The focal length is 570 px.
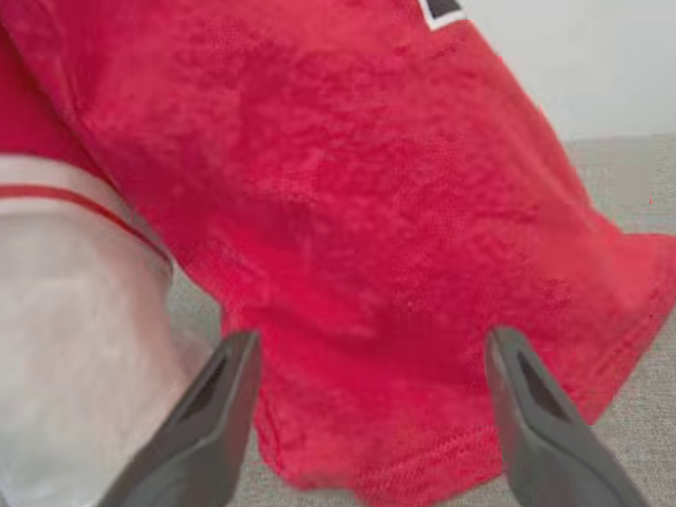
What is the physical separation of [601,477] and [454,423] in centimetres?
11.0

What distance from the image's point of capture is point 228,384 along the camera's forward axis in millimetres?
91

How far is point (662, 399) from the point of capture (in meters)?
0.193

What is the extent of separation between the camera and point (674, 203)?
294mm

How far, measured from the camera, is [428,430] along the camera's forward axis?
0.580ft

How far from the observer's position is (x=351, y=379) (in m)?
0.181

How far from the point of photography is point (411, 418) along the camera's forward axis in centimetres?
17.9

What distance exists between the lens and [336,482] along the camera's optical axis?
0.591 ft

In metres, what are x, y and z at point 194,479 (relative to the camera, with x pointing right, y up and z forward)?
(-0.020, -0.031, 0.078)

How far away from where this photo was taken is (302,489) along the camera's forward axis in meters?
0.198

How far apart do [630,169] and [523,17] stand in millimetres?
242

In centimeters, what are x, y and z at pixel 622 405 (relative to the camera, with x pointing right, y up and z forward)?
(10.3, -5.5, 19.4)

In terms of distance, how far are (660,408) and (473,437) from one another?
73 mm

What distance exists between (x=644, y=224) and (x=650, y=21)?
1.021 ft

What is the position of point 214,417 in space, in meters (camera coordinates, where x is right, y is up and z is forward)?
(-0.018, -0.025, 0.085)

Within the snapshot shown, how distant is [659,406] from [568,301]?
0.059 m

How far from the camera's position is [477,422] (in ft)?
0.576
